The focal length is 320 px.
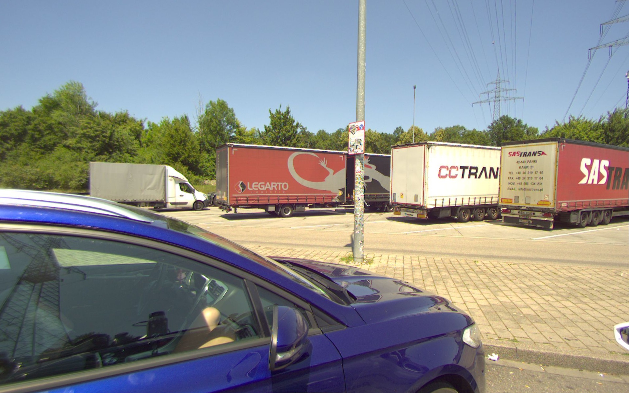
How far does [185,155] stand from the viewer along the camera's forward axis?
1449 inches

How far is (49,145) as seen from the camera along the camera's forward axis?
131 ft

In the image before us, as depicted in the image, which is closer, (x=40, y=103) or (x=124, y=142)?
(x=124, y=142)

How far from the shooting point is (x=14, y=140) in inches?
1480

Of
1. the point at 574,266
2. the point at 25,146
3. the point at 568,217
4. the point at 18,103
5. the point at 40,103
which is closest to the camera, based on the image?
the point at 574,266

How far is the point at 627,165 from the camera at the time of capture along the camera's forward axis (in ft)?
60.2

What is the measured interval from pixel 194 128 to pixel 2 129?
2064 cm

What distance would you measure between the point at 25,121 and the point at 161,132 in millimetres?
15722

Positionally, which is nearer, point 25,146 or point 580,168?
point 580,168

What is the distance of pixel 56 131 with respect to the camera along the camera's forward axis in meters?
42.4

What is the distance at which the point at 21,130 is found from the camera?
1492 inches

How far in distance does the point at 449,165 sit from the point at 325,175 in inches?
289

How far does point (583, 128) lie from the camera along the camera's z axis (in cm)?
3679

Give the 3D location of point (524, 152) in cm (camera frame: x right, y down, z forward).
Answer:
(978, -212, 1517)

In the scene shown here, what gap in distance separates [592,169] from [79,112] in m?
55.9

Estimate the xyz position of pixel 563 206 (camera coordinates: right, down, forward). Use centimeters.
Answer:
(1146, 34, 1495)

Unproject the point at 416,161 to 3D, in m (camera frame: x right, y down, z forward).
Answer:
(4.99, -1.81, 16.14)

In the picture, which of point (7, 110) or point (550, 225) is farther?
point (7, 110)

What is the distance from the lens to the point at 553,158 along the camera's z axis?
1417 centimetres

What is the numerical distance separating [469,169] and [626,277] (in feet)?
41.4

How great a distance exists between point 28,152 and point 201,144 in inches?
745

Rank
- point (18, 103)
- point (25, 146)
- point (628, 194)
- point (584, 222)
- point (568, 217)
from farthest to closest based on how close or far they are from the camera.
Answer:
1. point (18, 103)
2. point (25, 146)
3. point (628, 194)
4. point (584, 222)
5. point (568, 217)

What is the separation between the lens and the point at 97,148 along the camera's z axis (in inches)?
1412
